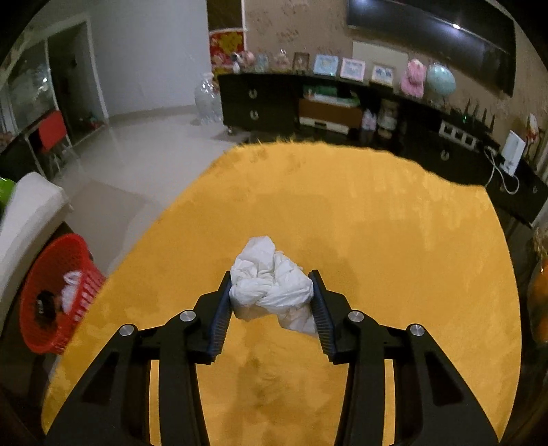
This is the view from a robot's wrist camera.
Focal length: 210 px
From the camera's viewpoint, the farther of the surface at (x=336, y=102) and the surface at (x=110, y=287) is the surface at (x=336, y=102).
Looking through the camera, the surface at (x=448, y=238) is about 8.7 inches away.
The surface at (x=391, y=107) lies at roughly 35.5 inches from the camera.
